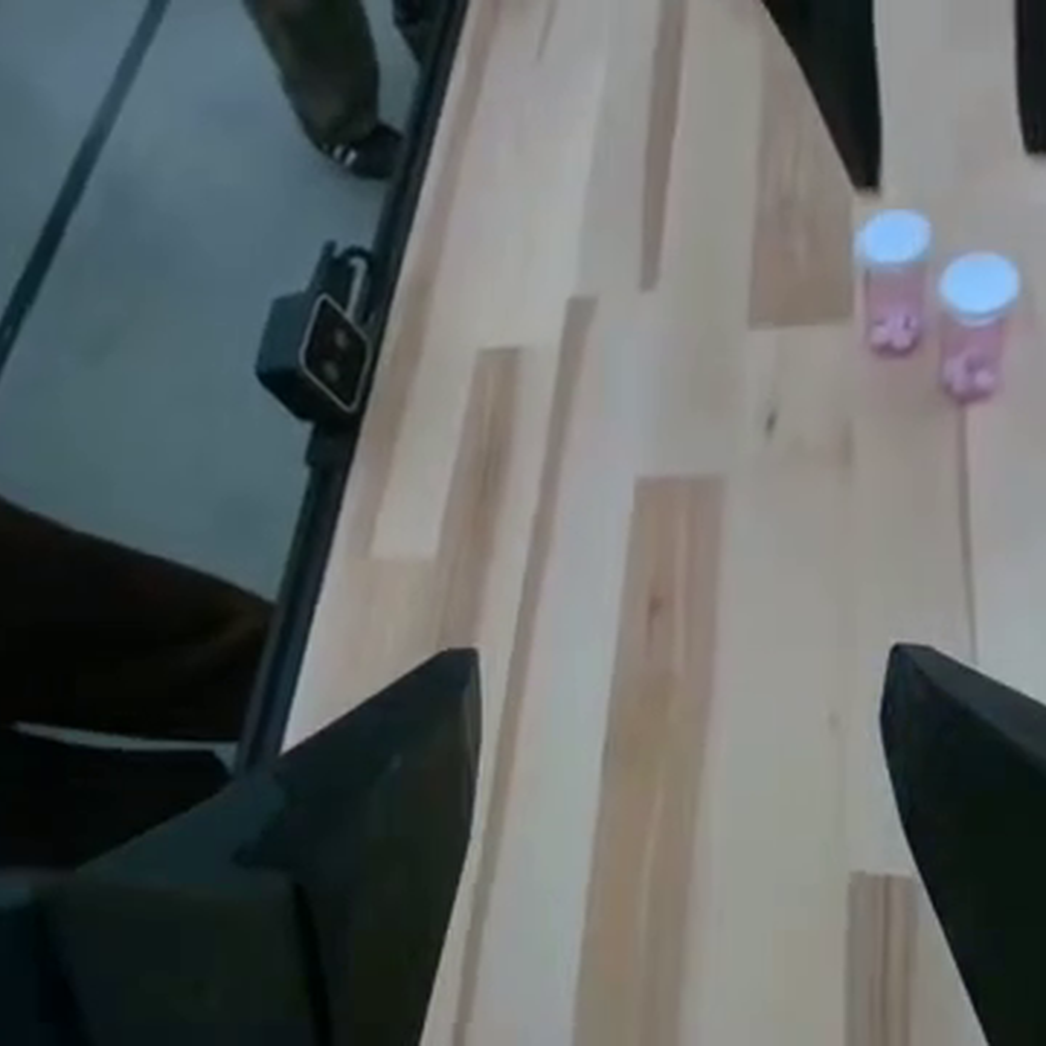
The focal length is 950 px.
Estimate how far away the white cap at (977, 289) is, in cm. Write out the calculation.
Actual size: about 2.7 cm
Edges: (939, 289), (1021, 289)
Size in pixels = 1021 - 939 = 82 px
Distance from the camera = focal length * actual size / size in pixels = 950 * 2.7 / 82 = 31.3 cm
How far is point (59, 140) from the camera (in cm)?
222.3
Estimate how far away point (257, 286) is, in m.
1.794
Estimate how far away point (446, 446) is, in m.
0.440
